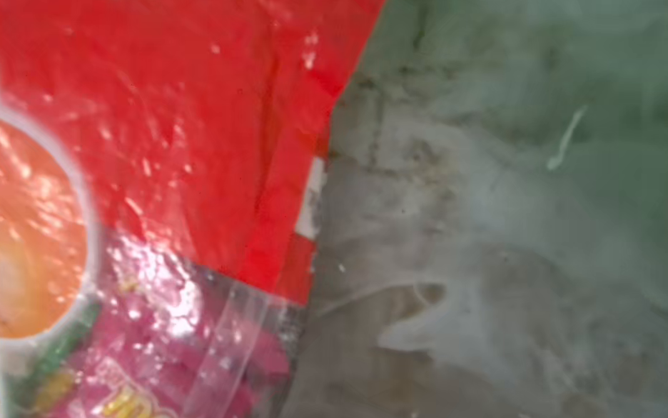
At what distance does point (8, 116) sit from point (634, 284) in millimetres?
149

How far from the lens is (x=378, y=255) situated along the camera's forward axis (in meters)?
0.131

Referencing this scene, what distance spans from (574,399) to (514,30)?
90 millimetres

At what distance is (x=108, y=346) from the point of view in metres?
0.074

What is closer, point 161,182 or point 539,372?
point 161,182

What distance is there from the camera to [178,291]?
0.077 metres

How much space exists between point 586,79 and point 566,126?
12mm

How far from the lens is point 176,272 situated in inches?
3.01

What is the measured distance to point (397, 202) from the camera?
0.439 feet

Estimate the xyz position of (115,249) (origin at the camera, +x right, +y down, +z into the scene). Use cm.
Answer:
(-3.6, 0.6, 7.4)

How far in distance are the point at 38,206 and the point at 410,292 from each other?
93 mm

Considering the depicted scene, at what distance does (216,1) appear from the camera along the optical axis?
8.1 centimetres

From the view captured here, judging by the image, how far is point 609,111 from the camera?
0.146m

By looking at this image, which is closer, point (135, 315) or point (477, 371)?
point (135, 315)

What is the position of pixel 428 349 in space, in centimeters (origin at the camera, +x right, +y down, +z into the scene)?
(2.3, 3.4, 13.1)

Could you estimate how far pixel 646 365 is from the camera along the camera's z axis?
0.460ft

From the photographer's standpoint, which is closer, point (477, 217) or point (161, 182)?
point (161, 182)

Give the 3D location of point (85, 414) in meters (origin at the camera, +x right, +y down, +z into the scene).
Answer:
(-0.043, 0.033, 0.073)

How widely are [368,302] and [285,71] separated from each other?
66 mm

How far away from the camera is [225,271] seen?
79 millimetres
